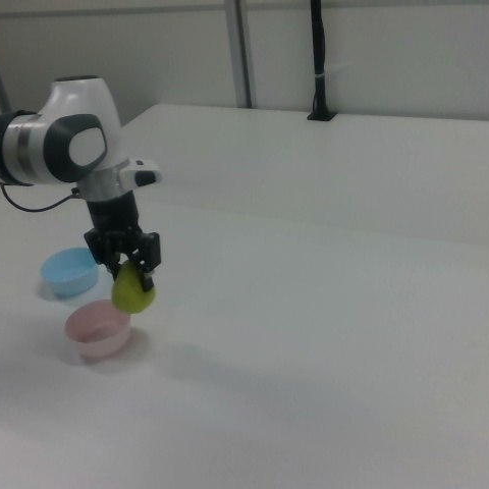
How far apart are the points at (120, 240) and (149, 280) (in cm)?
8.4
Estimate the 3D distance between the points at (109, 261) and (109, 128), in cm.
23.8
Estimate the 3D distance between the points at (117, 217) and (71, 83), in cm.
21.2
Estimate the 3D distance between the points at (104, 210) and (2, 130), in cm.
18.8
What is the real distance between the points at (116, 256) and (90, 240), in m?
0.051
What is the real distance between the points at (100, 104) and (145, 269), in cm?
27.4
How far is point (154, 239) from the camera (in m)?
0.982
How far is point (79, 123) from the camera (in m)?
0.842
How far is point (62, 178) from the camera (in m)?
0.838
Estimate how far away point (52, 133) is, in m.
0.813
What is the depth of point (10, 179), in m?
0.871
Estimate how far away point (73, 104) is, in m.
0.856
